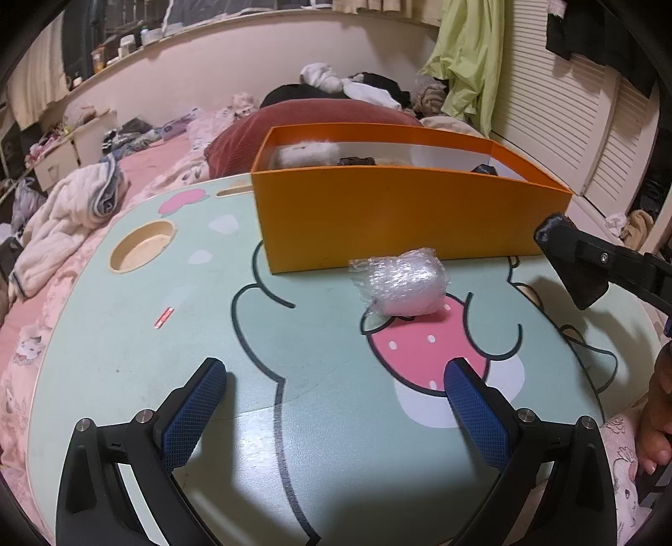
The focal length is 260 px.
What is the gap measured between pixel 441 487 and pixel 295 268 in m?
0.14

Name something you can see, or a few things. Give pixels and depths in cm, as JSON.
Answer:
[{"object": "mint-green cartoon table", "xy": [126, 357], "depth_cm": 11.5}, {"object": "orange box", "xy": [399, 223], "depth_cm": 14.2}]

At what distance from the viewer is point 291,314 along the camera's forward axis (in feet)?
0.46

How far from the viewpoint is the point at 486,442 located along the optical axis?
0.06 m

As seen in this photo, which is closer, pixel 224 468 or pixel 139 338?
pixel 224 468

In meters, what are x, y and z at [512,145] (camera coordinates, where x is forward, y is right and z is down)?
(0.730, 0.696, -0.551)

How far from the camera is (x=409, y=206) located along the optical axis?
134 millimetres

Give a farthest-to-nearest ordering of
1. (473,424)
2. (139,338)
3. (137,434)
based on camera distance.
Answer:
(139,338) → (473,424) → (137,434)

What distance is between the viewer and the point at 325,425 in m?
0.10

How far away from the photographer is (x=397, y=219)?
140 mm

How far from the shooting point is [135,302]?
0.14m

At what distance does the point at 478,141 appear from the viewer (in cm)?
22.0

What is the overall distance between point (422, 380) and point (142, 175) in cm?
105.4

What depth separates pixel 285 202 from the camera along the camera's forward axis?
125mm

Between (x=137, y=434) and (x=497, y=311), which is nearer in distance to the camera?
(x=137, y=434)

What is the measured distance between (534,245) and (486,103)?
33.61 inches

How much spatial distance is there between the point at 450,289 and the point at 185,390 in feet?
0.50

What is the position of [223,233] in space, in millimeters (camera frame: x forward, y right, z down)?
(195, -92, -42)
